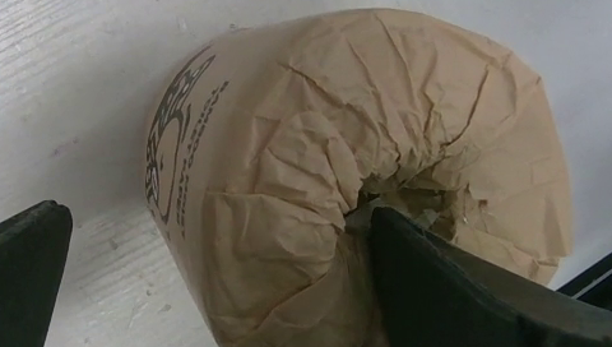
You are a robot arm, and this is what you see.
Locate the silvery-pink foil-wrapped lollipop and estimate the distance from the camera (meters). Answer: I can't tell, because I don't see any silvery-pink foil-wrapped lollipop.
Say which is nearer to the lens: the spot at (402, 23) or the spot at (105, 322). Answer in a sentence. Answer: The spot at (402, 23) sits closer.
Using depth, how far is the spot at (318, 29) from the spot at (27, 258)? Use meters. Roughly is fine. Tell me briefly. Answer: 0.08 m or so.
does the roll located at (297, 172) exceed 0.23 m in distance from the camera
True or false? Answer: False.
